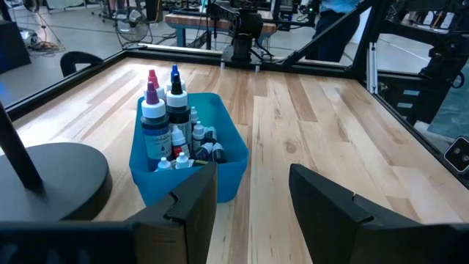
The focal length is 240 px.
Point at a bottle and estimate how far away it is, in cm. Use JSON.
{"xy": [155, 118], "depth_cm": 27.4}
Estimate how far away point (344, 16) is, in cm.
65.8
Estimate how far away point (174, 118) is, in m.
0.305
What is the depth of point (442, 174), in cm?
36.9
